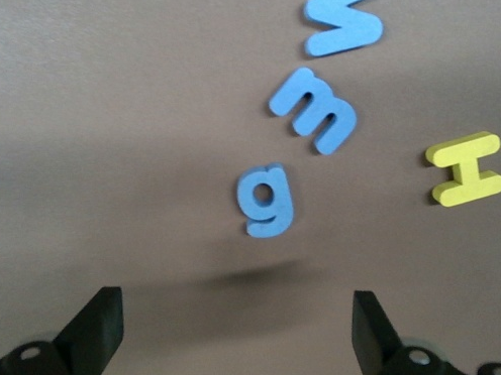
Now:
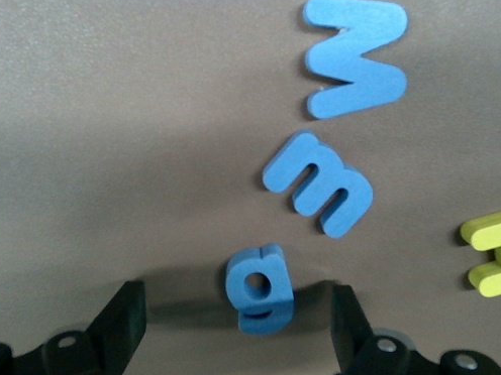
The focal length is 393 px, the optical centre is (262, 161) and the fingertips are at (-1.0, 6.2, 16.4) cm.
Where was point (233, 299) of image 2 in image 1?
[243, 206]
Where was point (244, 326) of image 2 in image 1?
[253, 229]
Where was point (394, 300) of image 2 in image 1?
[373, 213]
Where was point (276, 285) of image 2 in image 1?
[278, 194]
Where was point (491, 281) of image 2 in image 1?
[449, 193]
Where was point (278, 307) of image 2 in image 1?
[280, 213]
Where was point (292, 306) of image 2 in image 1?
[291, 212]
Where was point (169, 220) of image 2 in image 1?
[192, 142]
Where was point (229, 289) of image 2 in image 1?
[241, 199]
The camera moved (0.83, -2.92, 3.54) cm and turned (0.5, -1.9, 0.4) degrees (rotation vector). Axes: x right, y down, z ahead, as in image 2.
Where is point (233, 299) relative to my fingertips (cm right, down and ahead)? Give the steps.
In image 1: (243, 206)
Lens distortion: small
Without the rotation = (243, 206) rotated by (-0.5, 1.9, -0.4) degrees = (256, 210)
Disparity in y = 210 − 299 = -89 px
Pixels from centre = 210 − 161 = 49 px
Depth = (focal length × move down − pixels from centre × move ahead) / disparity = (393 × (-2.92) − 49 × 3.54) / (-89) = (-1147.56 − 173.46) / (-89) = -1321.02 / (-89) = 14.8 cm
Right of the camera = (x − centre x) × depth / focal length = (233 − 262) × 14.8 / 393 = -1.1 cm
Down from the camera = (y − centre y) × depth / focal length = (299 − 161) × 14.8 / 393 = 5.2 cm
Offset = (right, down, depth) − fingertips = (-1.1, 5.2, 14.8) − (-1.0, 6.2, 16.4) = (-0.1, -1.0, -1.6) cm
Between the fingers? maybe
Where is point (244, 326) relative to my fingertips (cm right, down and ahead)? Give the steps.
In image 1: (253, 229)
Lens distortion: small
Without the rotation = (253, 229) rotated by (-0.5, 1.9, -0.4) degrees = (267, 233)
Disparity in y = 233 − 326 = -93 px
Pixels from centre = 233 − 161 = 72 px
Depth = (focal length × move down − pixels from centre × move ahead) / disparity = (393 × (-2.92) − 72 × 3.54) / (-93) = (-1147.56 − 254.88) / (-93) = -1402.44 / (-93) = 15.1 cm
Right of the camera = (x − centre x) × depth / focal length = (244 − 262) × 15.1 / 393 = -0.7 cm
Down from the camera = (y − centre y) × depth / focal length = (326 − 161) × 15.1 / 393 = 6.3 cm
Offset = (right, down, depth) − fingertips = (-0.7, 6.3, 15.1) − (-1.0, 6.2, 16.4) = (0.3, 0.1, -1.3) cm
Between the fingers? yes
